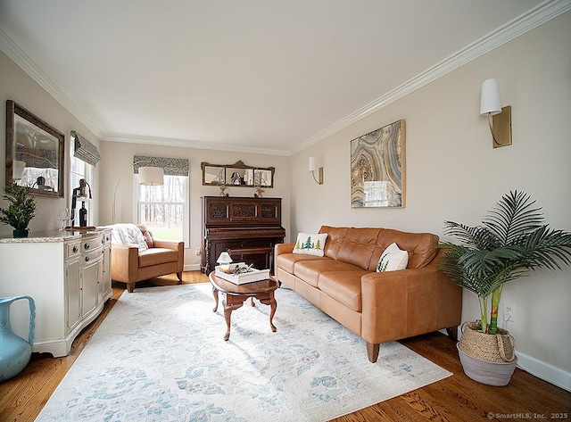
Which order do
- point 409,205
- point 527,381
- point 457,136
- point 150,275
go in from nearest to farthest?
1. point 527,381
2. point 457,136
3. point 409,205
4. point 150,275

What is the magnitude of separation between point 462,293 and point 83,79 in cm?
415

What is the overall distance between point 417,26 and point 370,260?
6.91 ft

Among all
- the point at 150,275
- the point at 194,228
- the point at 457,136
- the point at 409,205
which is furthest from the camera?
the point at 194,228

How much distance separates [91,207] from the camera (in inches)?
169

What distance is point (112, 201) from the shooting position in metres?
4.73

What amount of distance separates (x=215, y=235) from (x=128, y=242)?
126 cm

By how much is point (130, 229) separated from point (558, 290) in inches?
188

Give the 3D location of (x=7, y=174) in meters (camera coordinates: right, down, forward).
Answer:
(-2.25, -0.30, 2.23)

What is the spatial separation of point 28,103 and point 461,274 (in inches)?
158

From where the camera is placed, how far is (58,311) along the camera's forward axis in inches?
84.4

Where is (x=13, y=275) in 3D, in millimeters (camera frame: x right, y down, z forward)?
(-2030, 480, 2062)

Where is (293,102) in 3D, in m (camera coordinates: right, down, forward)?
(0.10, -1.33, 3.36)

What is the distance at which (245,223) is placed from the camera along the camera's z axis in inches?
199

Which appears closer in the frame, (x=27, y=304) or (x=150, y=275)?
(x=27, y=304)

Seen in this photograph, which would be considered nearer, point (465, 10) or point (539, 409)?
point (539, 409)

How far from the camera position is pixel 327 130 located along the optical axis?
14.5ft

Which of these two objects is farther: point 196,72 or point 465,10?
point 196,72

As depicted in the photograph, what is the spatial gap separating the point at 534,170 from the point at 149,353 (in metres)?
3.14

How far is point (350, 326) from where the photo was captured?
2273mm

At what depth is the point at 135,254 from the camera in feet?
12.4

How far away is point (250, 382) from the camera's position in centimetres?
182

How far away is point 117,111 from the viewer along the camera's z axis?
3.64m
